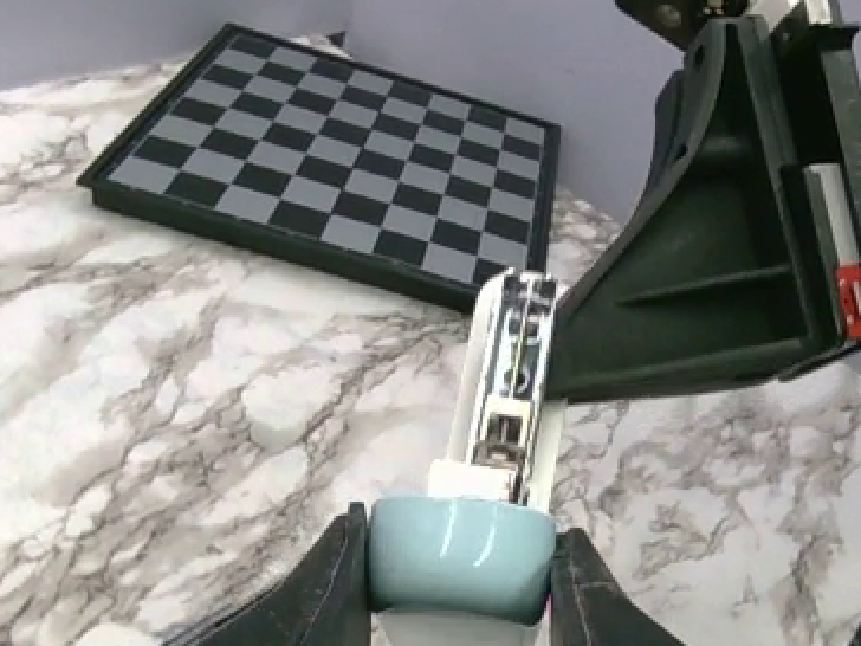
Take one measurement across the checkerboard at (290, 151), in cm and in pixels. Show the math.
Physical size ≈ 31.2 cm
Opposite edges: (147, 110), (547, 227)
Size in pixels = sqrt((547 - 147)^2 + (227 - 110)^2) = 417 px
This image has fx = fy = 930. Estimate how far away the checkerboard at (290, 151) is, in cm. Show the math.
Depth = focal length * physical size / size in pixels = 930 * 31.2 / 417 = 69.6 cm
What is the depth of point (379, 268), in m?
0.627
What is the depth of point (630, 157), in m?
0.842
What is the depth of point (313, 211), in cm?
65.1
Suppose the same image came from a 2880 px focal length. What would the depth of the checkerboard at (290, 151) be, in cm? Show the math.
Depth = focal length * physical size / size in pixels = 2880 * 31.2 / 417 = 215.5 cm
